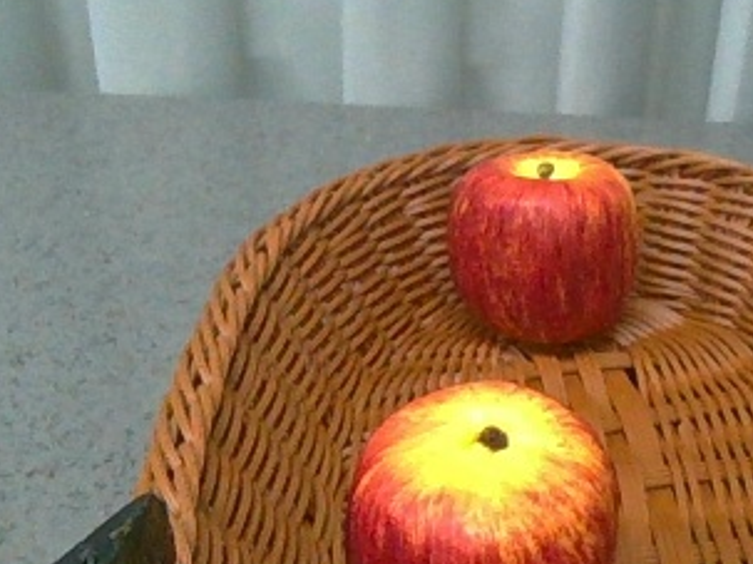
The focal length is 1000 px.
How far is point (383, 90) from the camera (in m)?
0.657
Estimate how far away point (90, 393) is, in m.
0.367
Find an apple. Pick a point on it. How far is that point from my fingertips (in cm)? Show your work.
Where the fingertips would meet: at (582, 478), depth ~ 10.2 cm
Apple: at (485, 500), depth ~ 22.1 cm
Forward = object depth - fingertip depth = 22.1 - 10.2 = 11.9 cm
Right of the fingertips ~ -0.9 cm
Down from the fingertips ~ 2.7 cm
Distance = sqrt(forward**2 + right**2 + down**2) = sqrt(11.9**2 + (-0.9)**2 + 2.7**2) = 12.2 cm
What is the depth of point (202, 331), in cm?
29.0
